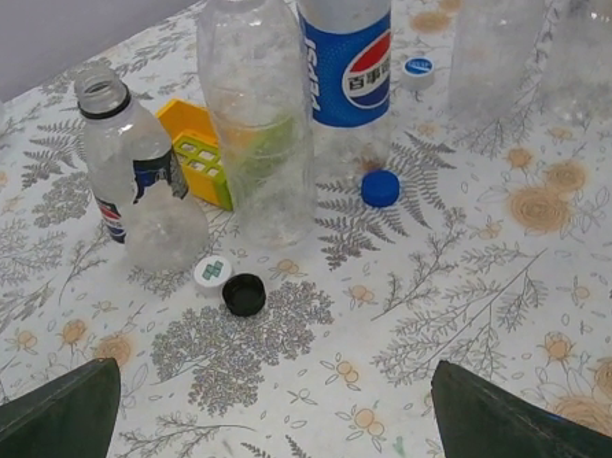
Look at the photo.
Teleop here, how wide is the blue cap seen at (379, 184) so I can set the jaws? Answer in cm. Round it.
3 cm

Estimate the black cap seen at (244, 290)'s real width, not how big it looks in the image. Answer in cm. Round it.
3 cm

Is the blue Pepsi label seen at (349, 65) or the blue cap seen at (379, 184) the nearer one?
the blue Pepsi label

